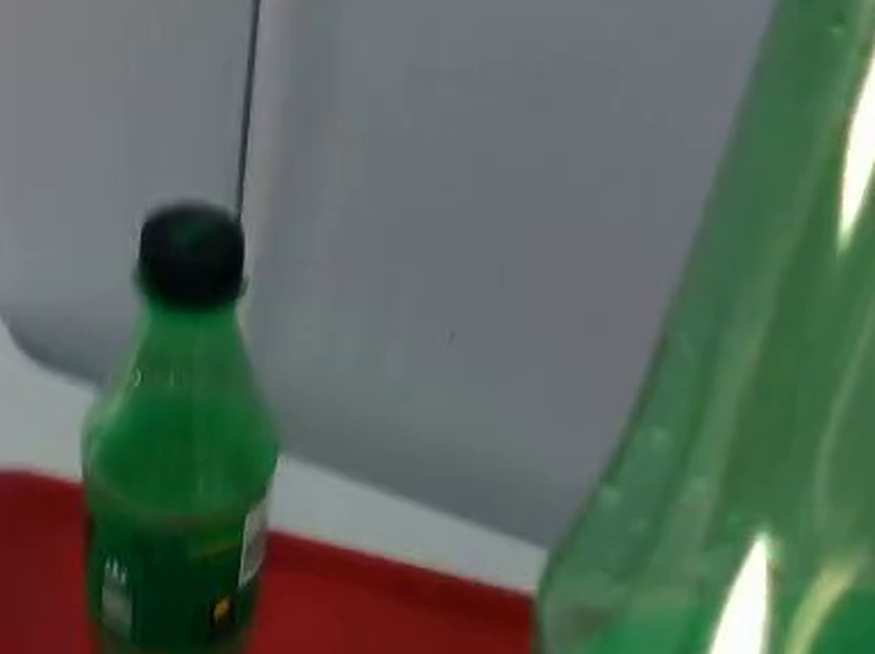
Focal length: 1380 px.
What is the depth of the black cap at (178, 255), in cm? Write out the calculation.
Real span ≈ 2.9 cm
Endpoints: (139, 255), (242, 255)
Apparent span = 242 - 139 = 103 px
Depth = focal length × real span / apparent span = 1380 × 2.9 / 103 = 38.9 cm
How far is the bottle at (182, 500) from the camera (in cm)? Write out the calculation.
Real span ≈ 5.7 cm
Endpoints: (87, 500), (267, 500)
Apparent span = 267 - 87 = 180 px
Depth = focal length × real span / apparent span = 1380 × 5.7 / 180 = 43.7 cm
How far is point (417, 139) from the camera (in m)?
0.575
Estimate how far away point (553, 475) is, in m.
0.661
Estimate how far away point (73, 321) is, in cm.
71.2
